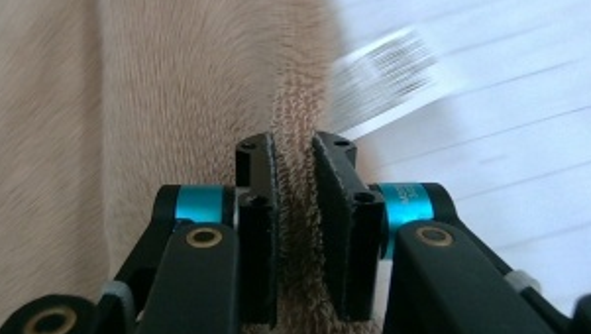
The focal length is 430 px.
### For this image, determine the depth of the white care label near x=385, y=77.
18 cm

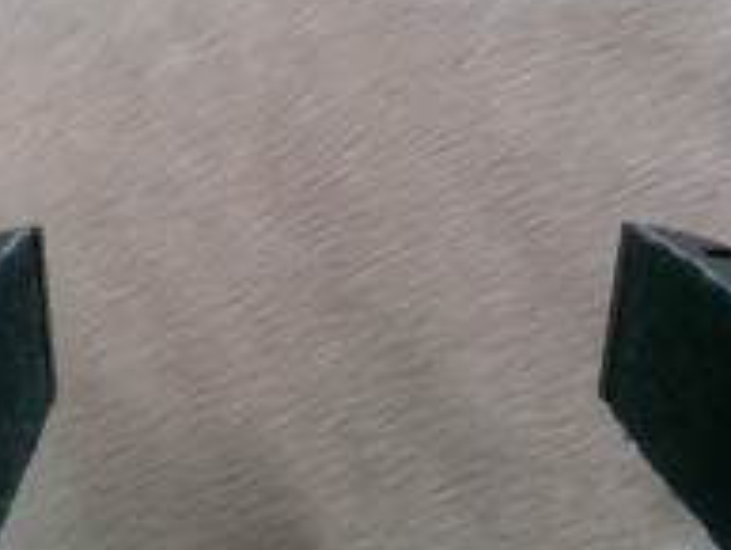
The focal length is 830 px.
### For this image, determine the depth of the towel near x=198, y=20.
19 cm

